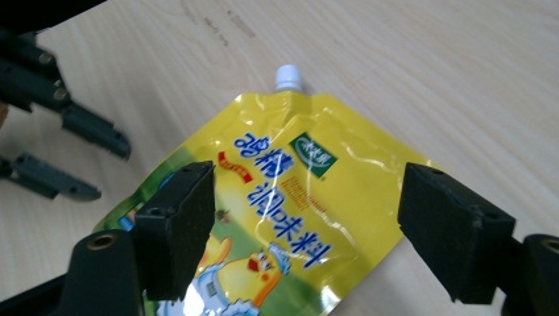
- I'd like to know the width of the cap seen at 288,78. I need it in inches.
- Around 0.8 inches across.
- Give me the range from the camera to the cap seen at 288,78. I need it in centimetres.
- Around 21.6 centimetres.
